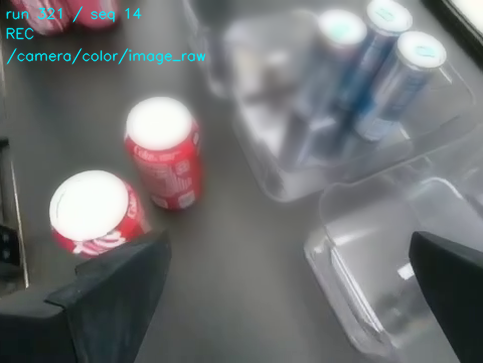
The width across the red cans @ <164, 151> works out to 0.058 metres.
